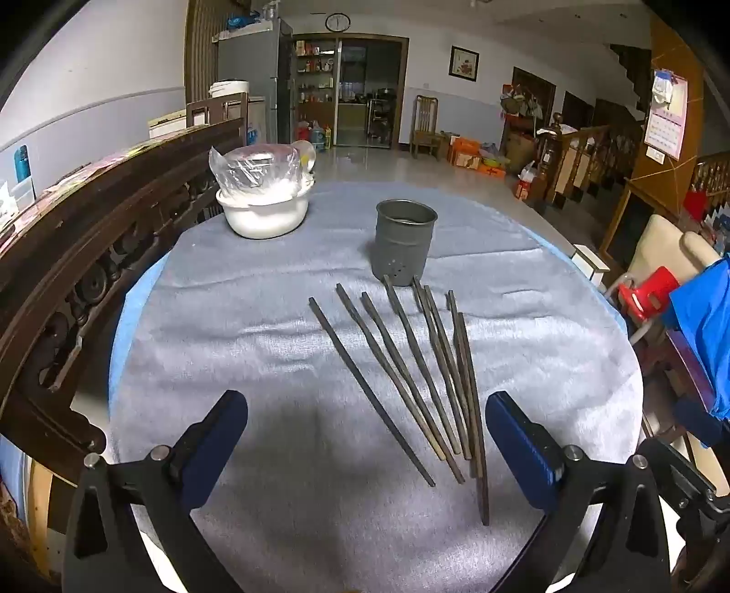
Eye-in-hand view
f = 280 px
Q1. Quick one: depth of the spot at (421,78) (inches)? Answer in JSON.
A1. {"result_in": 121.6}

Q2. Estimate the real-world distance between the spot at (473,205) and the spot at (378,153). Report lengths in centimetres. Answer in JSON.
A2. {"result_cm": 366.6}

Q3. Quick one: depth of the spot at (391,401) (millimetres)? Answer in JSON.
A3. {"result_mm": 258}

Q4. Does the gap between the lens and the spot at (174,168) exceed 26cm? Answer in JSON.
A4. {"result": true}

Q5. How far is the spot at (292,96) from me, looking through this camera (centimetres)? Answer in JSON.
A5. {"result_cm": 258.6}

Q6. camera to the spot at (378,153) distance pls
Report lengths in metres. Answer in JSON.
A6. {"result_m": 3.683}

